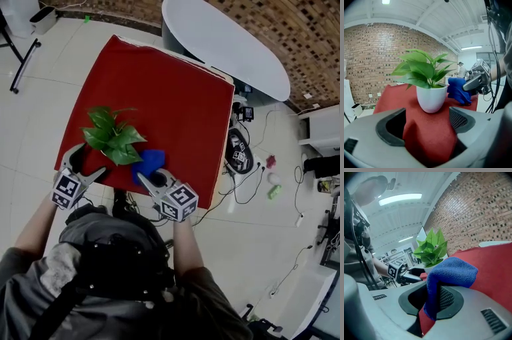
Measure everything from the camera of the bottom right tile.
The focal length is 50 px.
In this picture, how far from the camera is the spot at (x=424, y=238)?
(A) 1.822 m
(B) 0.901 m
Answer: A
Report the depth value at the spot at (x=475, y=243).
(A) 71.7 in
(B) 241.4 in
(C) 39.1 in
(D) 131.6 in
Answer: C
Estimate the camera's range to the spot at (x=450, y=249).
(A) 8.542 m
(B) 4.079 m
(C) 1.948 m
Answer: C
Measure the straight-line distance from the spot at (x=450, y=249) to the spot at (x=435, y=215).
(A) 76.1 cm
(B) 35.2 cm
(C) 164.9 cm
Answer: C
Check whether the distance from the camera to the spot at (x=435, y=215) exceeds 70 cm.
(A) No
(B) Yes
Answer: B
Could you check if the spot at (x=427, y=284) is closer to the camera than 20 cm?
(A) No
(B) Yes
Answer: B
